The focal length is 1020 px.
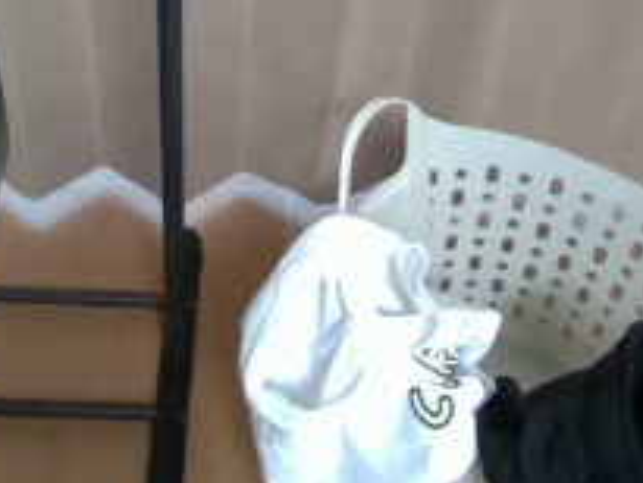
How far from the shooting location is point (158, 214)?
142.7cm

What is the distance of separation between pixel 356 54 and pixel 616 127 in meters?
0.395

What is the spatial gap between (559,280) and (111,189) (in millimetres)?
634

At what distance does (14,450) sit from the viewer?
1.167m

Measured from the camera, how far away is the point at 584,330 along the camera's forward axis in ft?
4.045

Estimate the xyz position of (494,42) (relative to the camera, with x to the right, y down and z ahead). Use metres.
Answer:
(0.213, -0.246, 1.245)

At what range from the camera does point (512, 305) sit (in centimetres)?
126.8

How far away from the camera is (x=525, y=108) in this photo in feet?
4.438

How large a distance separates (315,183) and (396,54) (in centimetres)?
23.1

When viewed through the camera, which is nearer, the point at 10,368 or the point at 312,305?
the point at 312,305

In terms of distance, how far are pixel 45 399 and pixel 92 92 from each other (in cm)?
40.0

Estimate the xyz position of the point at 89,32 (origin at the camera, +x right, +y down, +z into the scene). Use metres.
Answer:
(-0.292, -0.264, 1.265)

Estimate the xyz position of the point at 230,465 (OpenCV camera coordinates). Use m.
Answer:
(-0.102, 0.249, 1.180)

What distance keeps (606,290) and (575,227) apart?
0.084m

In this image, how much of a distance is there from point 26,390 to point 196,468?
0.226 meters

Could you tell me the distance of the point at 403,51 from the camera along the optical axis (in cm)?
128.6

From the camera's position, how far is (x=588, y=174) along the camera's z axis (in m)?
1.093

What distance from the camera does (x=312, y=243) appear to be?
0.941 metres

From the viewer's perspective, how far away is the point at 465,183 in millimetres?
1129
